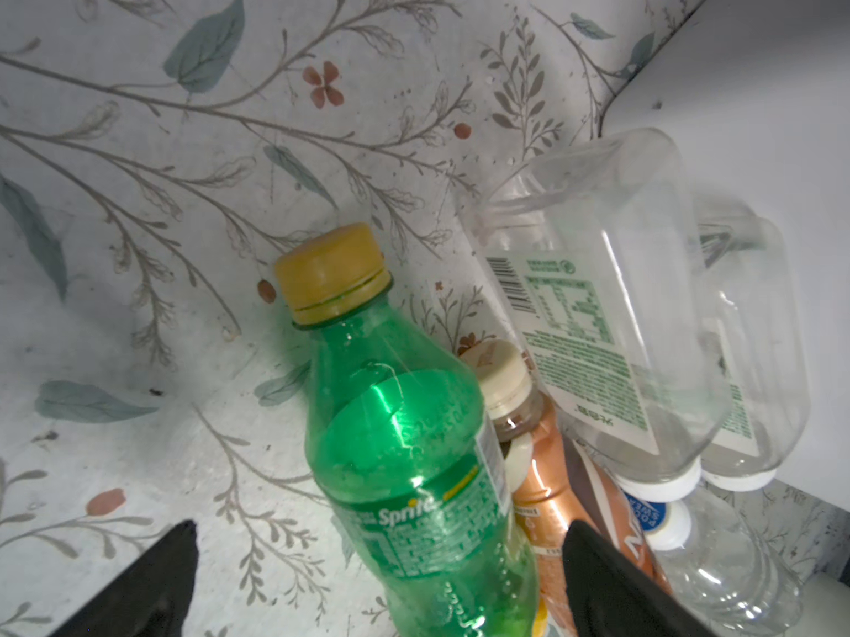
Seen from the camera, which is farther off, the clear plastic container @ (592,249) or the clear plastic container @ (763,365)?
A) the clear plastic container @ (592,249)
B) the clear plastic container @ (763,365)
B)
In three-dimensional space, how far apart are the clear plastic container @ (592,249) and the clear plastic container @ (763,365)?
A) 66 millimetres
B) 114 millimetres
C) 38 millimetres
B)
